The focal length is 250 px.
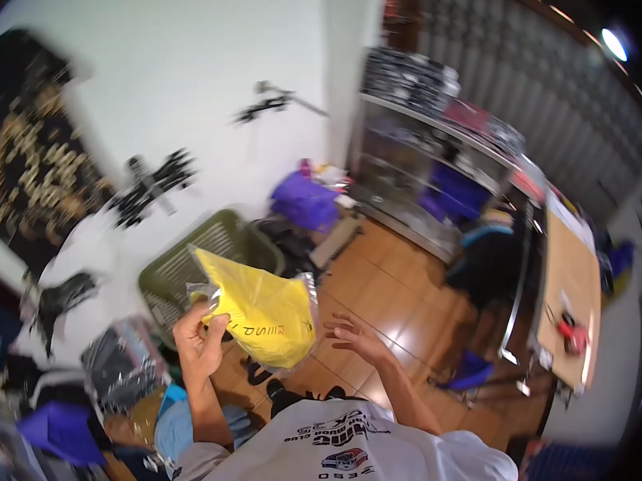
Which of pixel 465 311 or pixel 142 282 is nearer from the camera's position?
pixel 142 282

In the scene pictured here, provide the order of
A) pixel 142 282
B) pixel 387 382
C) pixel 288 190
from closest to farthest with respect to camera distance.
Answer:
pixel 387 382
pixel 142 282
pixel 288 190

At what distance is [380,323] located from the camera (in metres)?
1.57

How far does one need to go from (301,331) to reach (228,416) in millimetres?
890

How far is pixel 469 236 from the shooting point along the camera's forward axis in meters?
1.31

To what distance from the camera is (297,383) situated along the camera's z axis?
139.7 cm

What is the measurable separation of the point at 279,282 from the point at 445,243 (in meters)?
1.59

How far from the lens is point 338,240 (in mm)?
1612

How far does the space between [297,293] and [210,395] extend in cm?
28.2

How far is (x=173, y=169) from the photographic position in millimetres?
737

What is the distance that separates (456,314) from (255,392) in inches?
57.12

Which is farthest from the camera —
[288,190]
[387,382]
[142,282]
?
[288,190]

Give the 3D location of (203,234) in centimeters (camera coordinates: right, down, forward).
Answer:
(-55.7, -3.0, 107.7)

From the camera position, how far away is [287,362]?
0.48 m

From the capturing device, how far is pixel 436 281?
1652mm

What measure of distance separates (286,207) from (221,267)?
1359 millimetres

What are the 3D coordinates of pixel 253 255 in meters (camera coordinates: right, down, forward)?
(-0.329, 0.075, 1.175)

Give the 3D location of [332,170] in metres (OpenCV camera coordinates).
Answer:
(0.082, -0.463, 1.596)

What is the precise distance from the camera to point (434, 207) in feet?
4.76

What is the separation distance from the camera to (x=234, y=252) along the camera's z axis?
3.715 ft

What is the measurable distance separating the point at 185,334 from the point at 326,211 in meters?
1.16
